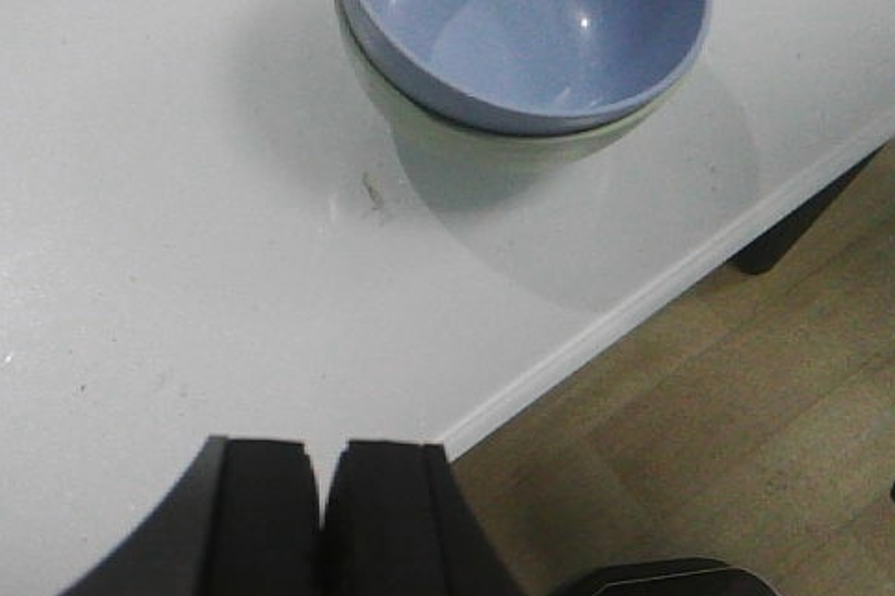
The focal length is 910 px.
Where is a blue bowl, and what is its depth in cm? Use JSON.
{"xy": [524, 15], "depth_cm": 37.0}
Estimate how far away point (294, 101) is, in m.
0.37
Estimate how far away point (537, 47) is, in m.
0.36
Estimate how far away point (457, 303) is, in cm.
34.0
